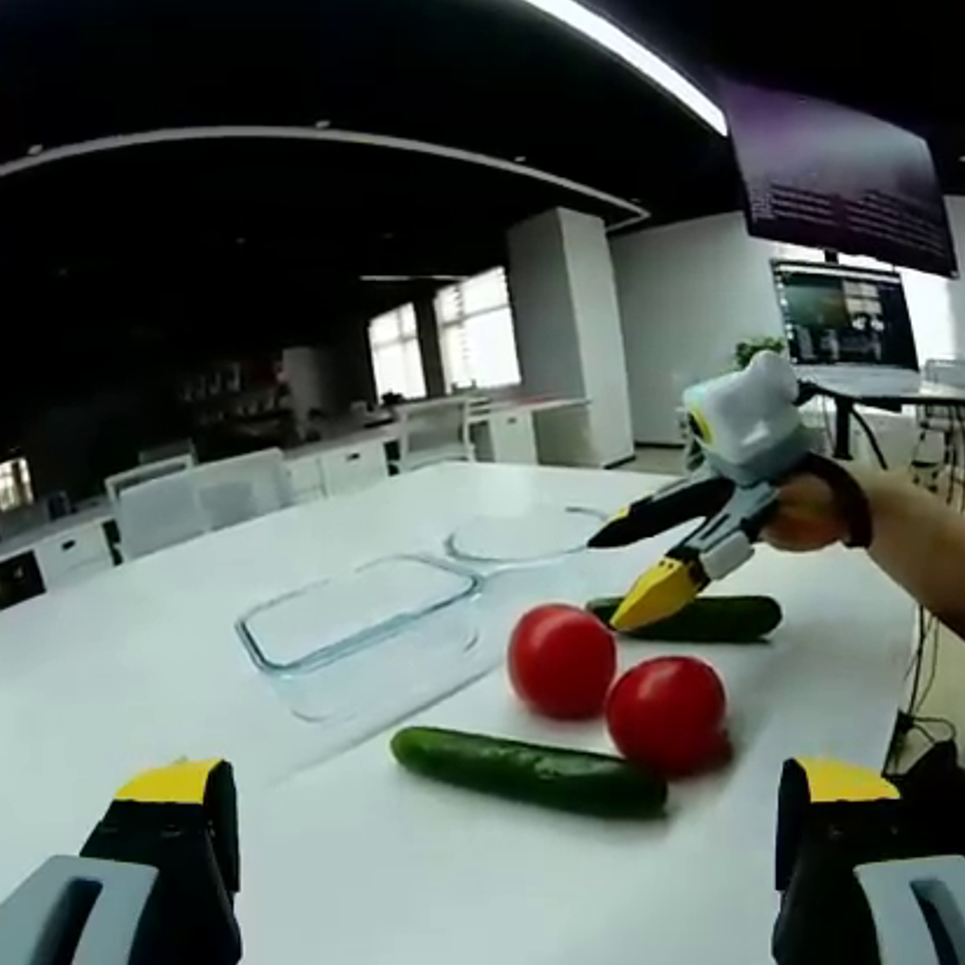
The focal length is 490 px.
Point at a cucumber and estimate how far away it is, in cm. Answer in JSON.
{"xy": [606, 786], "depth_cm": 21.0}
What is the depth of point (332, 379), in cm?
412.2
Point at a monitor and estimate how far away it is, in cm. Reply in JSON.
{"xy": [839, 178], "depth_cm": 56.4}
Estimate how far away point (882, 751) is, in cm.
20.1
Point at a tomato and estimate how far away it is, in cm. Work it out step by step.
Location: (564, 655)
Edge pixels: (563, 606), (563, 718)
Size in the image = 718 − 606 = 112 px
Actual size ≈ 7.2 cm
Distance from the camera = focal length × actual size ÷ size in the image = 490 × 7.2 ÷ 112 = 31.5 cm
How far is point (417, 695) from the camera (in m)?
0.351
